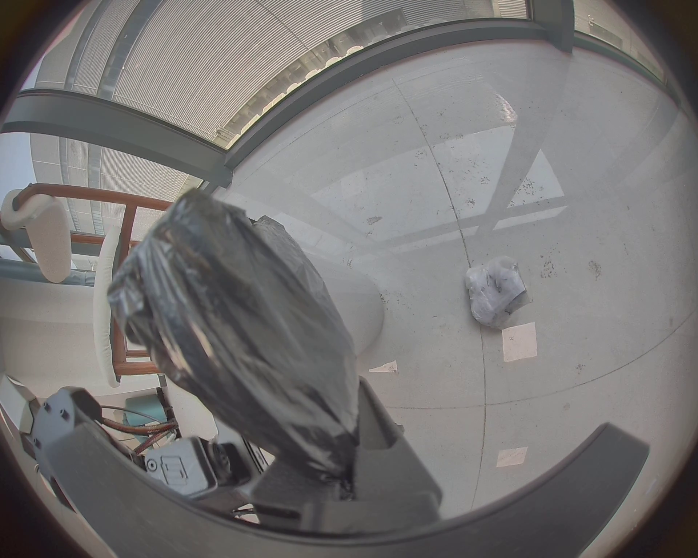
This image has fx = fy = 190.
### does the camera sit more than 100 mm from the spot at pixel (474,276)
Yes.

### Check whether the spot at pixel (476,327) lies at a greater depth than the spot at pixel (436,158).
No.

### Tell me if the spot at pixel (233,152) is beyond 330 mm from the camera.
Yes.

